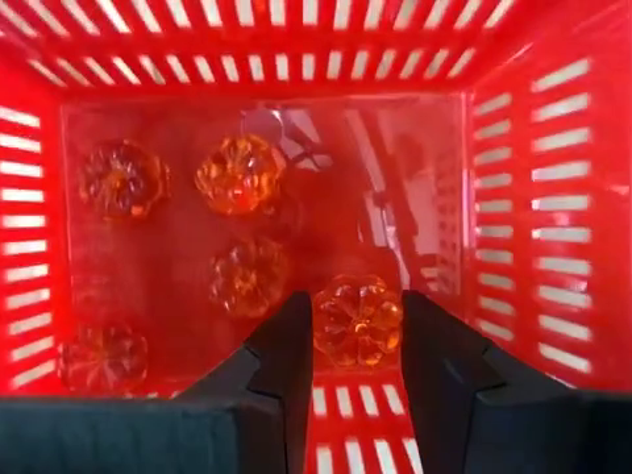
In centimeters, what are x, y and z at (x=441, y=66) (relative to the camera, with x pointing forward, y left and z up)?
(11.5, -3.4, 4.6)

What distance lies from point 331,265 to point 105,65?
0.272 feet

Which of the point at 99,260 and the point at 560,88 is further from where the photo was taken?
the point at 99,260

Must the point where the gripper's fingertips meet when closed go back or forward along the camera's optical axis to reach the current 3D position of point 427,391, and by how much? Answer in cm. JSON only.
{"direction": "back", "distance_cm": 3.0}

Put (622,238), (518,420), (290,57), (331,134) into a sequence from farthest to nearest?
(331,134), (290,57), (622,238), (518,420)

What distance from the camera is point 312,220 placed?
131mm

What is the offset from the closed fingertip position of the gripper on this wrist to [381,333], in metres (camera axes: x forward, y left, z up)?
(0.015, -0.009, -0.008)

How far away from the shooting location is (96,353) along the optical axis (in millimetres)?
128

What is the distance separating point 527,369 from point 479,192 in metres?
0.072

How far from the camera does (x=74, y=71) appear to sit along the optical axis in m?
0.113

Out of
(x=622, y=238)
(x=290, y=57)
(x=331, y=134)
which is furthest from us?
(x=331, y=134)

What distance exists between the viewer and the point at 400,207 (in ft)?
0.431

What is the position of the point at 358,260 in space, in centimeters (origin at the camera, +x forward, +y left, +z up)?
(13.2, -1.3, -0.7)

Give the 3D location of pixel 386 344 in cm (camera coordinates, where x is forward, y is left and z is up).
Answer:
(12.4, -2.1, -3.1)

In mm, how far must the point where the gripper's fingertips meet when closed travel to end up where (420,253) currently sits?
36

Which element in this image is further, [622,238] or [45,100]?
[45,100]

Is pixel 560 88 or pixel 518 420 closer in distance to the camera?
pixel 518 420

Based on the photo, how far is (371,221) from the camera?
0.431 feet

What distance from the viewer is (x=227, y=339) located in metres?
0.132

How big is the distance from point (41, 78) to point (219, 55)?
50 mm

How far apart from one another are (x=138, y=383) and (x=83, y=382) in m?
0.016

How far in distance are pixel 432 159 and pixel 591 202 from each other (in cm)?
5.0

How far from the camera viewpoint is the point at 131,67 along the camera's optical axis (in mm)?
113

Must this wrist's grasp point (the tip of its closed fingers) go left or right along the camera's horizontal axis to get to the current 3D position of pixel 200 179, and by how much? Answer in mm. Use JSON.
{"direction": "left", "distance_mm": 44}

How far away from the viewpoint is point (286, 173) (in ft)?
0.424

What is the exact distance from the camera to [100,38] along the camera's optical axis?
0.332ft

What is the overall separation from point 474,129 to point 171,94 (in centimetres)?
9.1
